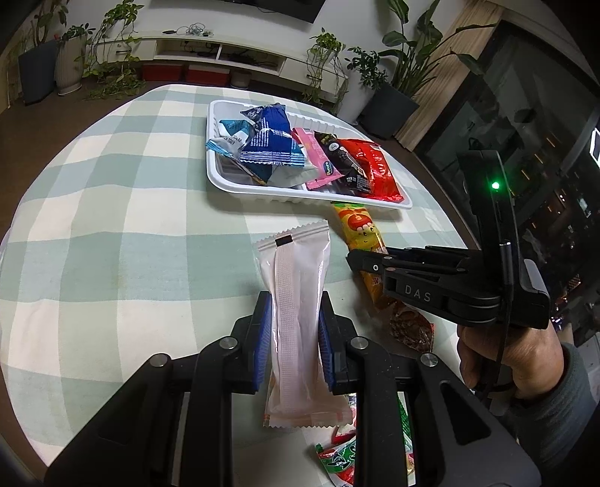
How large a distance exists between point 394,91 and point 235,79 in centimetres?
150.7

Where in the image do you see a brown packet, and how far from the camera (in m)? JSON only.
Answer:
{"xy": [411, 330], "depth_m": 0.183}

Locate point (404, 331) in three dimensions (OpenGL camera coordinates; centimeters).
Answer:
(10.3, -8.3, -18.5)

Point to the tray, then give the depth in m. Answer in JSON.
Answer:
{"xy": [225, 184], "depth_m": 0.188}

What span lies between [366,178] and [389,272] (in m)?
0.19

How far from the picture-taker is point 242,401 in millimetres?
119

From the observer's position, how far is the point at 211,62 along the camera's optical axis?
4.684ft

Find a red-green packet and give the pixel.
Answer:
(341,461)

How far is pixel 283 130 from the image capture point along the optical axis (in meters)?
0.22

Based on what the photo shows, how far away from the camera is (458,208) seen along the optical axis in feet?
6.84

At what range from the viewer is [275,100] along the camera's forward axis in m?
0.44

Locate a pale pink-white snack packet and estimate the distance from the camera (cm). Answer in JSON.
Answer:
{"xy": [296, 300], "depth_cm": 11.3}

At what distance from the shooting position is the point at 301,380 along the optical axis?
0.309 feet

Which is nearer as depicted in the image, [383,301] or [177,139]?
[383,301]

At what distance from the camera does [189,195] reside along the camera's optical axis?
198mm

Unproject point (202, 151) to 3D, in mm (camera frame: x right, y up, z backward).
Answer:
(-107, 107, -244)

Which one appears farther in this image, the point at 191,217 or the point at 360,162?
the point at 360,162

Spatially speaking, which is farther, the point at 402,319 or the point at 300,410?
the point at 402,319

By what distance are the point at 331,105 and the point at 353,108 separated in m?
0.25

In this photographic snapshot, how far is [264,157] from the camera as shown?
210 millimetres

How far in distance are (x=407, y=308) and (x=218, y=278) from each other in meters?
0.16
